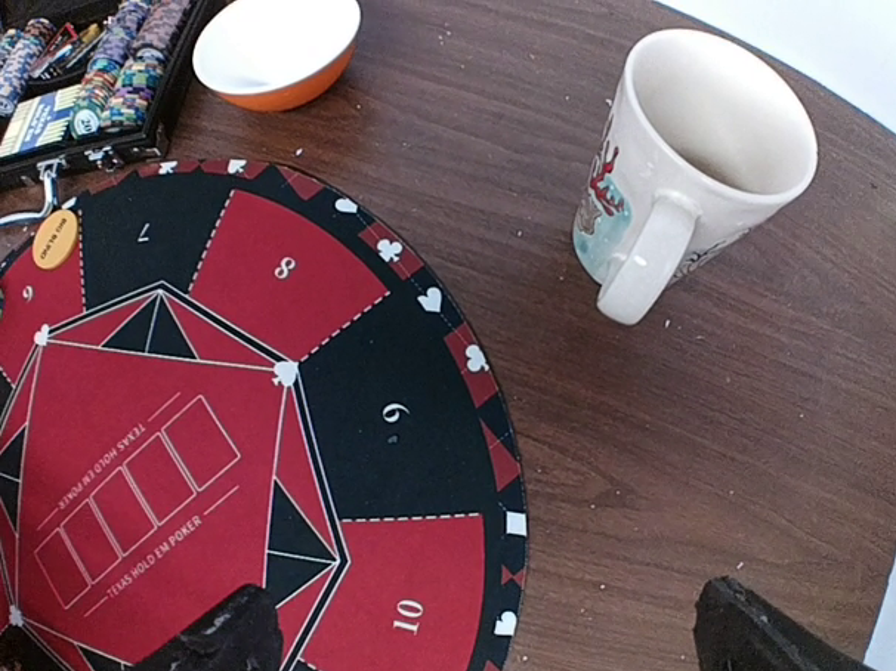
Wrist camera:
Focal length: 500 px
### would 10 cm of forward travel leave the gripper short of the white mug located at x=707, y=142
Yes.

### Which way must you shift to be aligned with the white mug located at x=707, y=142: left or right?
Right.

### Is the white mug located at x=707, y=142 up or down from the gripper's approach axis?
Up.

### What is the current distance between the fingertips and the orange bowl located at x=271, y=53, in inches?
Approximately 14.9 in.

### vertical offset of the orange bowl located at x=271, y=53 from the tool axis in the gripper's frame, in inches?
Up by 6.5 in.

